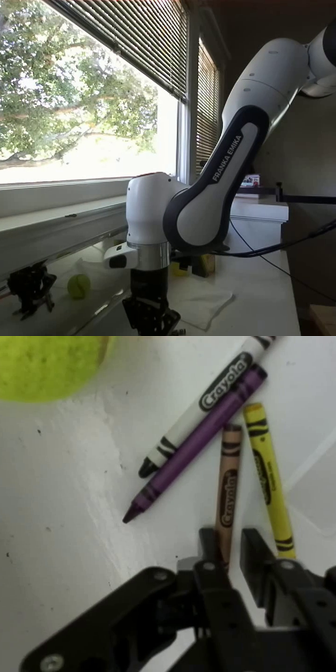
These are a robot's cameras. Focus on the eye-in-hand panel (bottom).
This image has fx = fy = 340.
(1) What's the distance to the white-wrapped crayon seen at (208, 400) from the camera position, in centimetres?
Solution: Approximately 14.4 cm
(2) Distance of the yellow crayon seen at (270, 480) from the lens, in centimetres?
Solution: Approximately 15.6 cm
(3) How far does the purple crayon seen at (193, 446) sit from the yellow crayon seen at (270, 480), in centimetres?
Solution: Approximately 3.9 cm
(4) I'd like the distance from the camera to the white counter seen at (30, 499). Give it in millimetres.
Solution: Approximately 162 mm
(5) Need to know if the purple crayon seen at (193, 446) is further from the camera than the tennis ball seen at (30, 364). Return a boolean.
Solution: True
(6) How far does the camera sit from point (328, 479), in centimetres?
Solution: Approximately 16.2 cm
